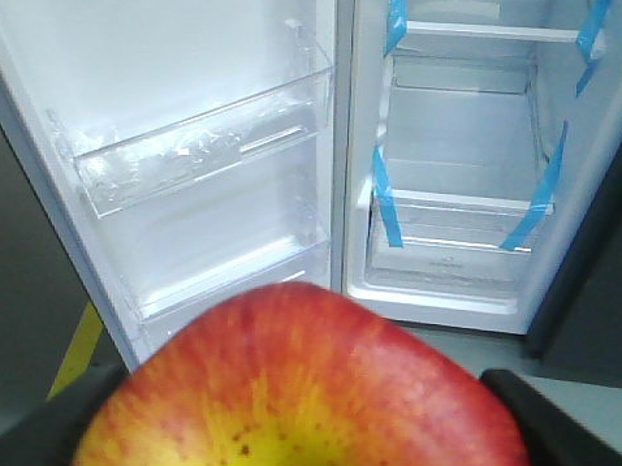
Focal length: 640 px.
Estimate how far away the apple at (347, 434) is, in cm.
9.2
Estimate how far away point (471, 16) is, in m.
1.250
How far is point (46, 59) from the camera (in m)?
0.572
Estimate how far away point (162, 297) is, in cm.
88.9
